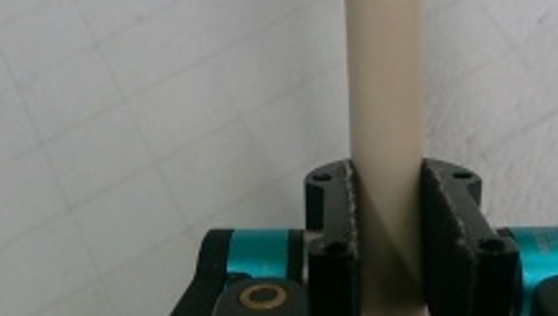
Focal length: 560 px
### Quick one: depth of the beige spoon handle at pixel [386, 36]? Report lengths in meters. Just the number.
0.098

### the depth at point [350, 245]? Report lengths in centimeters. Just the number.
7.3

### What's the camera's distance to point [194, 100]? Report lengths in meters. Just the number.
0.145

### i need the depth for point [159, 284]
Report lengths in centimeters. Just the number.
13.0

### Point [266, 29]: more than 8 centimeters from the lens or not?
yes

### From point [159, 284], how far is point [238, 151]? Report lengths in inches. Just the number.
1.4

